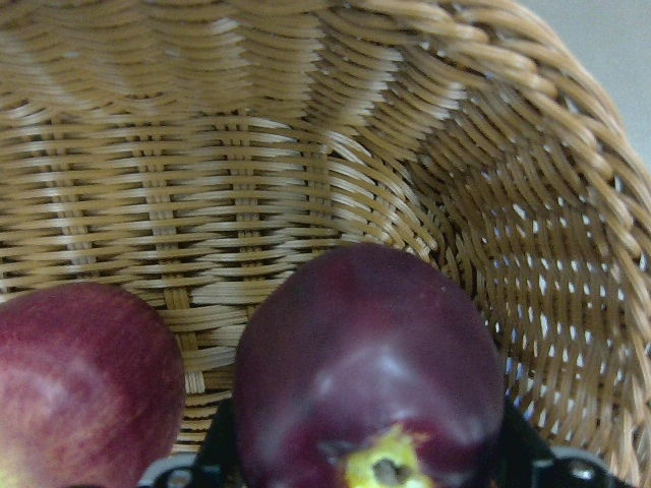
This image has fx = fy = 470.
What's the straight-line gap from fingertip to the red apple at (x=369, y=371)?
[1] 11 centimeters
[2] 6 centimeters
2
